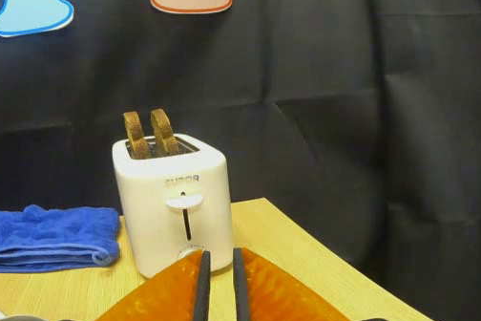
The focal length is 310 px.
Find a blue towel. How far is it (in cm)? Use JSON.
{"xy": [36, 240], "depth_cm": 34.2}
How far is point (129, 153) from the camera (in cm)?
38.1
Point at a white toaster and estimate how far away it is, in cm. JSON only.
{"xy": [172, 185], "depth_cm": 29.7}
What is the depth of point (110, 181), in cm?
50.6
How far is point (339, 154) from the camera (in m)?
0.529
